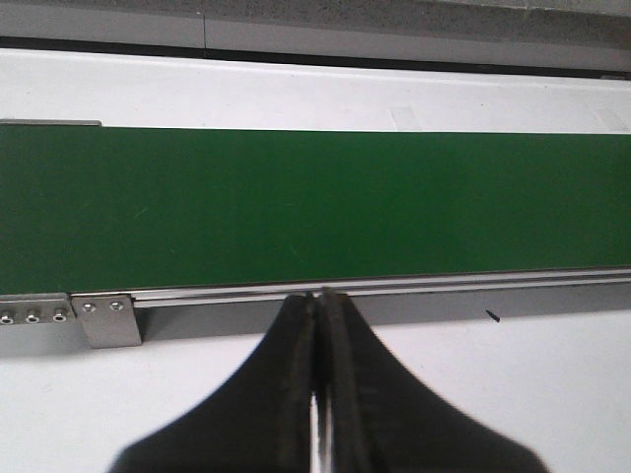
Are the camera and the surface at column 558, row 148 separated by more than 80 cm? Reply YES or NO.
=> NO
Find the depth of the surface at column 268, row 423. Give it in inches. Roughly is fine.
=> 3 in
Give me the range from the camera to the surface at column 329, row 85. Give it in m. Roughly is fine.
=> 0.58 m
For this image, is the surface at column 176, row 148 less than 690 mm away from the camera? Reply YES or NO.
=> YES
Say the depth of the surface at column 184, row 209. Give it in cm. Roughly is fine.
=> 34 cm
